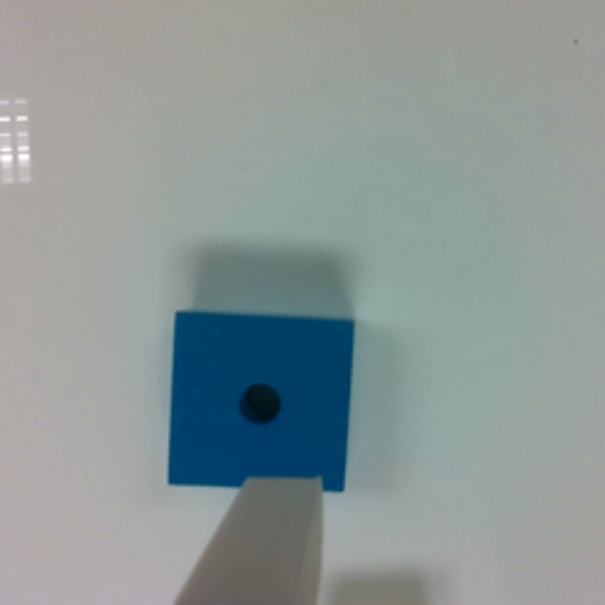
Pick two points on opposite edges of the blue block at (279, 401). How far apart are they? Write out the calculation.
True span ≈ 6.8 cm
Edge pixels: (172, 397), (348, 405)
Apparent span = √((348 - 172)² + (405 - 397)²) = 176 px
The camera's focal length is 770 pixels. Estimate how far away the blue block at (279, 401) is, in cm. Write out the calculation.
Distance from the camera = focal length · true span / apparent span = 770 · 6.8 / 176 = 29.8 cm
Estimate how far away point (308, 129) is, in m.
0.334
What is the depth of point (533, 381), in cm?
33.2
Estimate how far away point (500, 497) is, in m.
0.333
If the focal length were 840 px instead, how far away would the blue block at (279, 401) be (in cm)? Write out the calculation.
Distance from the camera = focal length · true span / apparent span = 840 · 6.8 / 176 = 32.5 cm
